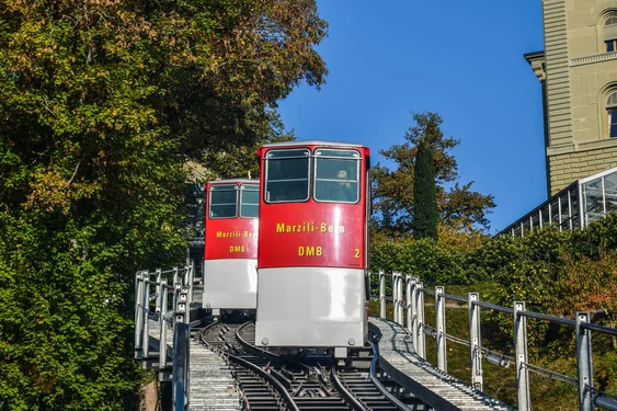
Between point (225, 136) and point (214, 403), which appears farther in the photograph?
point (225, 136)

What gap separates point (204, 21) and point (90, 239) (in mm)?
7409

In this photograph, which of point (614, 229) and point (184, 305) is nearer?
point (184, 305)

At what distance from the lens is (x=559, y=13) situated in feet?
151

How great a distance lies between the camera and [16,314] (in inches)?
795

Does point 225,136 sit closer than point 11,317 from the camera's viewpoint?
No

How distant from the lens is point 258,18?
98.9ft

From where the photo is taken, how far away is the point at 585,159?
43315mm

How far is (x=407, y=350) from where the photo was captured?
1625 cm

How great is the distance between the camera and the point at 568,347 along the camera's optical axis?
67.6ft

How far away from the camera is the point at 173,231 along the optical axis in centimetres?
2752

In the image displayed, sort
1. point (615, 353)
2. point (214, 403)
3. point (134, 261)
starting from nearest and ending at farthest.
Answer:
1. point (214, 403)
2. point (615, 353)
3. point (134, 261)

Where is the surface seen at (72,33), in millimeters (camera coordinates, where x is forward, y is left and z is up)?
(21752, 5650, 4126)

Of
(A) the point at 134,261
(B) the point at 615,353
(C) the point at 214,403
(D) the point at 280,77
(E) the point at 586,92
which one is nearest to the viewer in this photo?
(C) the point at 214,403

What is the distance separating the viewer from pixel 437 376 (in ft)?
44.0

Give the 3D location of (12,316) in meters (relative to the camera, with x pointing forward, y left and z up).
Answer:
(20.18, 6.58, -2.46)

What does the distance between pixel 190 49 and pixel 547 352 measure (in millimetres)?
12650

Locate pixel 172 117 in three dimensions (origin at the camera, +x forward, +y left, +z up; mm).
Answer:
(31399, 4701, 3033)

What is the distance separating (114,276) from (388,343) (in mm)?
9745

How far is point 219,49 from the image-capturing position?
27134mm

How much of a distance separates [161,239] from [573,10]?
28.4 meters

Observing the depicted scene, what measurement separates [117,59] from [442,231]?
1224 inches

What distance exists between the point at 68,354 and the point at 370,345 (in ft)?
23.9
